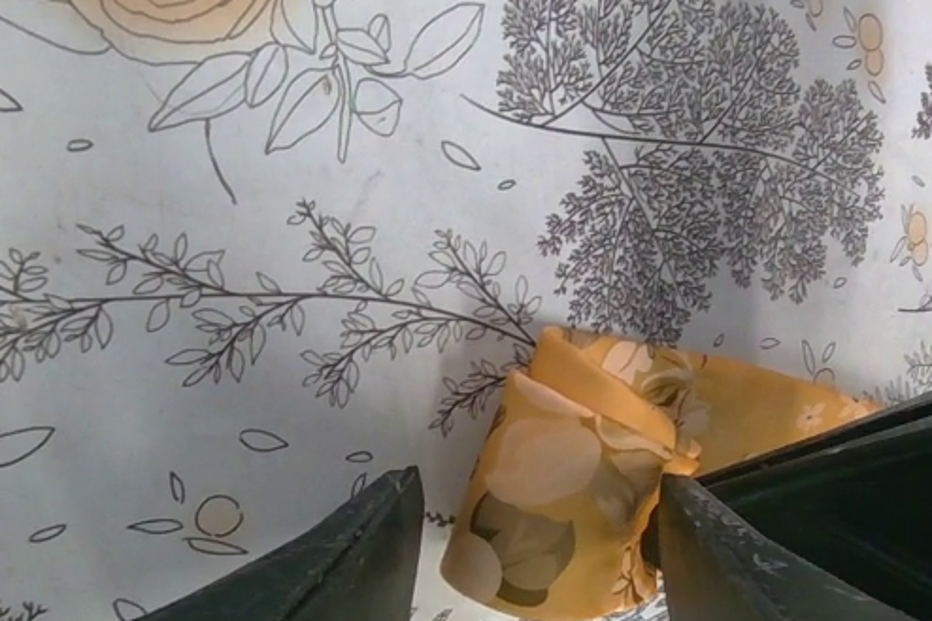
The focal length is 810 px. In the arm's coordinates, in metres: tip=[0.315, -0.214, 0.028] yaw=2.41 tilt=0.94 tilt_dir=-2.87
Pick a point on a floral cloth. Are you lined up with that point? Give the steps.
Floral cloth: at (623, 410)
Spot straight below the gripper: (535, 491)
Gap right in the image ≈ 0.011 m
Gap up in the image ≈ 0.016 m
Image right, in the arm's axes = (cos(yaw), sin(yaw)) = (cos(2.41), sin(2.41)) = (-0.744, 0.668)
Image up, in the arm's axes = (-sin(yaw), cos(yaw)) = (-0.668, -0.744)
Move = gap right × image right + gap up × image up = 0.011 × (-0.744, 0.668) + 0.016 × (-0.668, -0.744) = (-0.019, -0.005) m
New position = tip + move = (0.315, -0.214) + (-0.019, -0.005) = (0.296, -0.219) m
Distance to move = √((-0.019)² + (-0.005)²) = 0.01965 m
Lined up (within 0.02 m)? 0.01965 < 0.02, so yes
